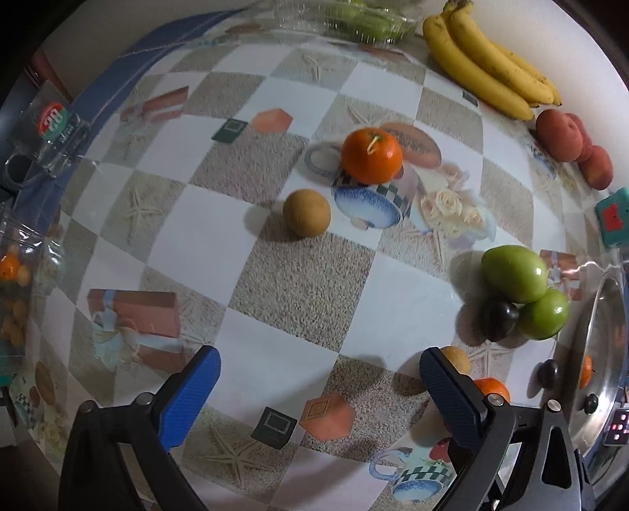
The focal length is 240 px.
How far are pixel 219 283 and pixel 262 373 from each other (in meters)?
0.056

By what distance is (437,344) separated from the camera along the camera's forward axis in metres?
0.131

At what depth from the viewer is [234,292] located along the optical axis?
13.1cm

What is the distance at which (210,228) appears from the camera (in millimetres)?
136

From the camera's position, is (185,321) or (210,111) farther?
(210,111)

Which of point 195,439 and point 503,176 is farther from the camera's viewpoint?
point 503,176

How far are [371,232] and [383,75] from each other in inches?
6.66

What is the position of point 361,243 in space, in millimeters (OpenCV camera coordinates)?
(25, -20, 139)

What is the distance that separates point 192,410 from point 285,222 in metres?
0.102

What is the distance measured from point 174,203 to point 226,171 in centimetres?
4.1

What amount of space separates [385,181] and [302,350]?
0.359 ft

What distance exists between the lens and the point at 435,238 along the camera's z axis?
0.143 metres

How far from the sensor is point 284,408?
121 millimetres

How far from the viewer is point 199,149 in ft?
0.477

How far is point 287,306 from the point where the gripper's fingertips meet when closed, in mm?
25

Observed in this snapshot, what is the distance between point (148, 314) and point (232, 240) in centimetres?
7.5

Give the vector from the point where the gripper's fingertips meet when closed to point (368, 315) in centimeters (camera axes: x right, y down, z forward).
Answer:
(2.8, -1.3, 0.2)

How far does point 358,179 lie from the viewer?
0.134 m

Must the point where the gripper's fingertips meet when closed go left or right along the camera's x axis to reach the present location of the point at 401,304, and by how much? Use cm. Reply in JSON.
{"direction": "right", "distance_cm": 4.8}

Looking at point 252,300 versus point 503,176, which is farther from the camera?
point 503,176

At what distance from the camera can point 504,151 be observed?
158 mm

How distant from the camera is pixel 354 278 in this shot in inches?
5.32

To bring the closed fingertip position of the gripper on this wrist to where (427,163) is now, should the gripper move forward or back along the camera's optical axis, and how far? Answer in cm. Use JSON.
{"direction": "forward", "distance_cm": 2.1}

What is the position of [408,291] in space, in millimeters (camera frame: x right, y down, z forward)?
(53, 9, 136)

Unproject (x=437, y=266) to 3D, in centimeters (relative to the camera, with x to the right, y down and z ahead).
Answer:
(7.5, -0.6, 13.9)
